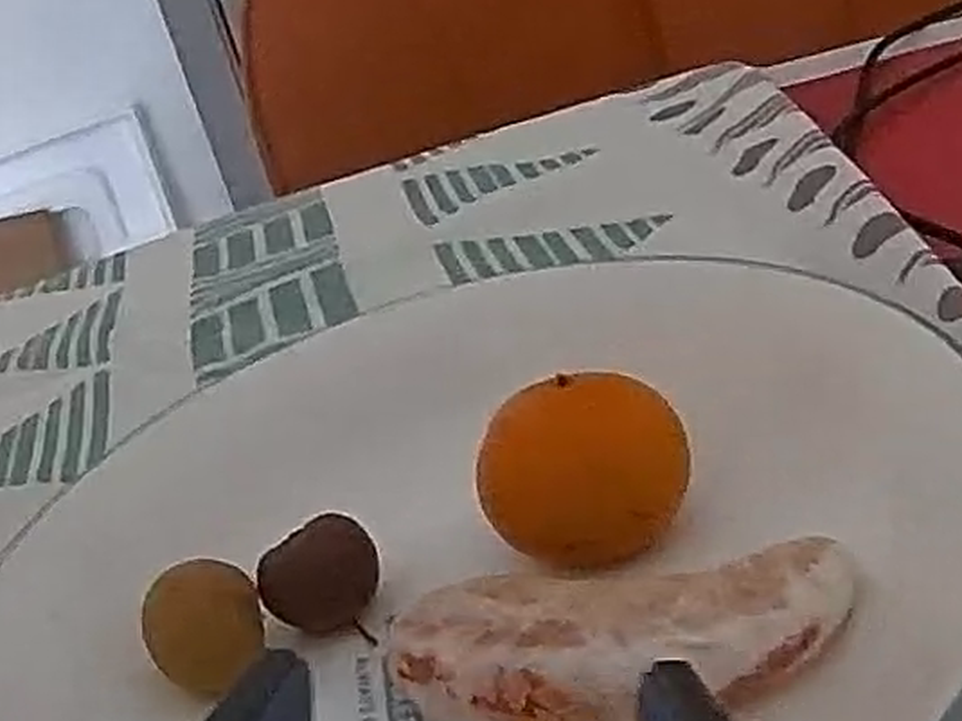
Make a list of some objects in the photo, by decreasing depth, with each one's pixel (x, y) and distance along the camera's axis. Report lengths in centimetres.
dark brown round fruit: [322, 578]; 27.1 cm
olive brown round fruit: [202, 626]; 26.2 cm
small orange fruit: [590, 470]; 26.0 cm

